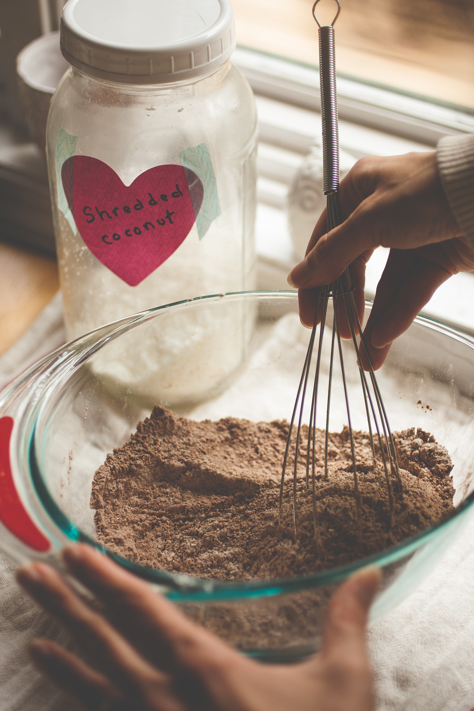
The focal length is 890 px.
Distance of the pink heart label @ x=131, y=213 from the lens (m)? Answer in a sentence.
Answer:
The pink heart label @ x=131, y=213 has a depth from the camera of 0.538 m.
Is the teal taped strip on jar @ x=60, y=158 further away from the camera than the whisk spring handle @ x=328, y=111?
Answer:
yes
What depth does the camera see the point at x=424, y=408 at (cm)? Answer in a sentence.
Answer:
The camera is separated from the point at x=424, y=408 by 55.1 cm.
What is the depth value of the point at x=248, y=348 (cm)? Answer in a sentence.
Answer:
The z-distance from the camera to the point at x=248, y=348 is 61.2 cm.
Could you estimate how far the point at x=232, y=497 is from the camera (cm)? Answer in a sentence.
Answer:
From the viewpoint of this photo, the point at x=232, y=497 is 51.6 cm away.
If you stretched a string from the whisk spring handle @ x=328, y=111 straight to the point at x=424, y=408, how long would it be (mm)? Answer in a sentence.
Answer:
The whisk spring handle @ x=328, y=111 and the point at x=424, y=408 sit about 198 mm from each other.
